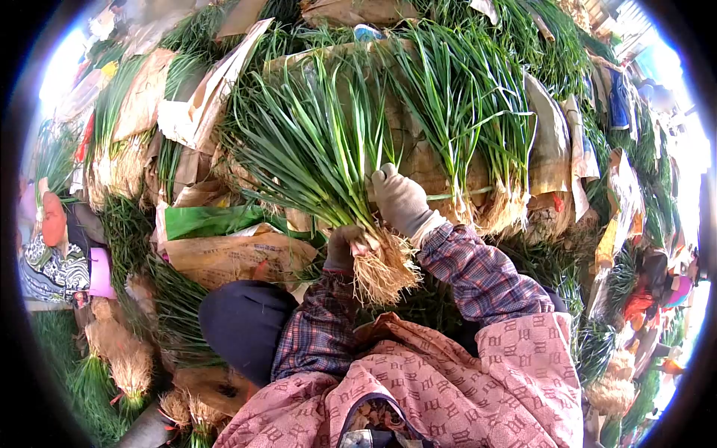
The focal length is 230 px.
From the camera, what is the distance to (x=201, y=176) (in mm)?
514

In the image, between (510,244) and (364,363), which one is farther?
(510,244)

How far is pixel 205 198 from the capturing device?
21.58 inches

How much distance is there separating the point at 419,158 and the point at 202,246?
0.61 m

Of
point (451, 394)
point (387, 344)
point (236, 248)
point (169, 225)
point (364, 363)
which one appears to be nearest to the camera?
point (451, 394)

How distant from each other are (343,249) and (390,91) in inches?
14.94

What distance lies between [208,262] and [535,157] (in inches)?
39.85

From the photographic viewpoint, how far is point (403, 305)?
2.033ft

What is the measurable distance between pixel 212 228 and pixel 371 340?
0.52 m

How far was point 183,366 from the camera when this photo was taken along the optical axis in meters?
0.49

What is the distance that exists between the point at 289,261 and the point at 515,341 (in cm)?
60.3

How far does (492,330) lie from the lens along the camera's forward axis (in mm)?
248

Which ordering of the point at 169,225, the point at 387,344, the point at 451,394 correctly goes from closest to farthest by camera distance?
the point at 451,394
the point at 387,344
the point at 169,225

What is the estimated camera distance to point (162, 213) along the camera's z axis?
411 mm

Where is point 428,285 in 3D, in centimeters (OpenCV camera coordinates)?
(18.7, 18.5, 66.5)

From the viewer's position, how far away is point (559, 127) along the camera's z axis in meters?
0.44

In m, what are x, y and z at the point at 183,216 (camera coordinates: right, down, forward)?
(-0.467, -0.021, 0.450)

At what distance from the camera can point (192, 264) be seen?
54.1 cm

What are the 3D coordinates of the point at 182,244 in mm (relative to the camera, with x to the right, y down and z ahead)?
(-490, 53, 465)

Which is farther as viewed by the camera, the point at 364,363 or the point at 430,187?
the point at 430,187

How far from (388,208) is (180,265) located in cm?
62.5

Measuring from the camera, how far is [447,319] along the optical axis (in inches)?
24.49

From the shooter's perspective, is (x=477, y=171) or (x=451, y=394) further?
(x=477, y=171)
